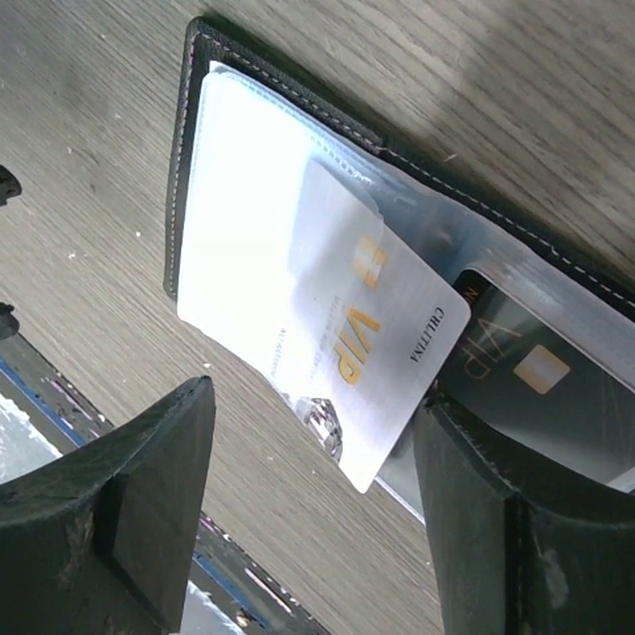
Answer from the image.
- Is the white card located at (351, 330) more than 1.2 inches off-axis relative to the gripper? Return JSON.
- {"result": false}
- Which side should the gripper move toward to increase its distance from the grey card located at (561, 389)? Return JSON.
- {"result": "left"}
